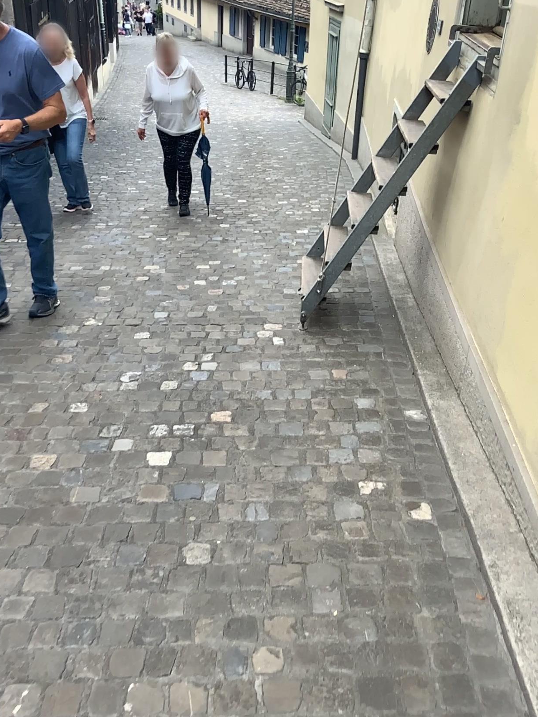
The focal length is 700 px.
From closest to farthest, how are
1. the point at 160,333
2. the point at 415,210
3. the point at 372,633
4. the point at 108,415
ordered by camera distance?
the point at 372,633 < the point at 108,415 < the point at 160,333 < the point at 415,210

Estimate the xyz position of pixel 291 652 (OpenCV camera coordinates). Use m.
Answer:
(0.06, 0.73, 1.75)

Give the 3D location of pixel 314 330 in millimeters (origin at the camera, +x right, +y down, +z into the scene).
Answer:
(241, -150, 3715)

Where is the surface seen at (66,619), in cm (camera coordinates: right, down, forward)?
(-53, 68, 183)

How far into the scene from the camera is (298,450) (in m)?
2.63

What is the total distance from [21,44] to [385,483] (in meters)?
2.57

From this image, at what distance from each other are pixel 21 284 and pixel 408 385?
247cm

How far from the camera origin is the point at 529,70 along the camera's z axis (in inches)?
91.7

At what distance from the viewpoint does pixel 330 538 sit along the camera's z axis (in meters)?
2.16

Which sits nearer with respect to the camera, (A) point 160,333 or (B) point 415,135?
(B) point 415,135

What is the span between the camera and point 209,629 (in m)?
1.81

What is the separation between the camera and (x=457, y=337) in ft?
9.96

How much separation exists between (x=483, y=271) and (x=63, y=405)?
180 cm

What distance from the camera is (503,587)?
6.28 ft

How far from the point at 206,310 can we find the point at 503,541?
7.71ft

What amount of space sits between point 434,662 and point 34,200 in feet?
9.56

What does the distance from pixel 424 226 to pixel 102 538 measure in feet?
8.71

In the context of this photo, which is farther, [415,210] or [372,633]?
[415,210]

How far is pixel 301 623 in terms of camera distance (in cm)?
184

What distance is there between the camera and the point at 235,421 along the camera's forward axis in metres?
2.83

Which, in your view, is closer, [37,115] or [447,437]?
[447,437]

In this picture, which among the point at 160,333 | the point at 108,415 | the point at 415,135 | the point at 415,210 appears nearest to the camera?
the point at 108,415

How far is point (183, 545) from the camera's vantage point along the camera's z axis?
6.95ft
